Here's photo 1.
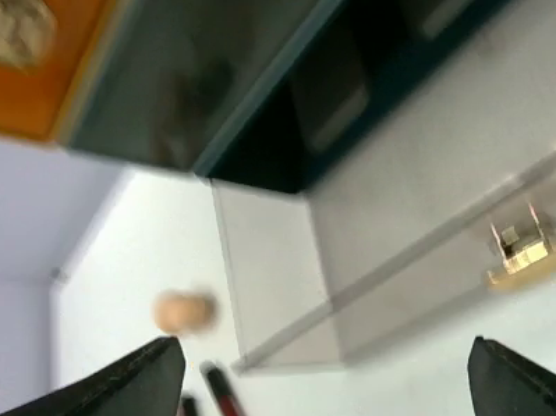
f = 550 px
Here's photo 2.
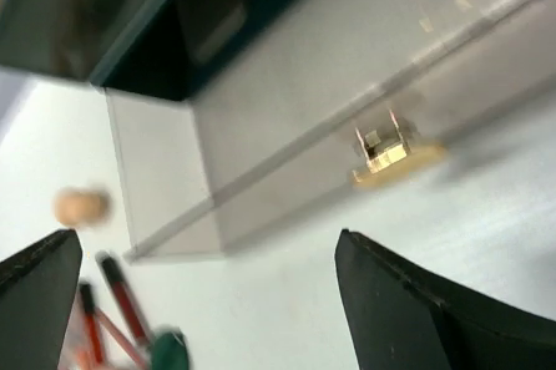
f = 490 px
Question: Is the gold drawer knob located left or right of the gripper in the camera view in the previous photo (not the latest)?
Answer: right

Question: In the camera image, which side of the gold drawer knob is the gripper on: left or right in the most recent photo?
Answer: left

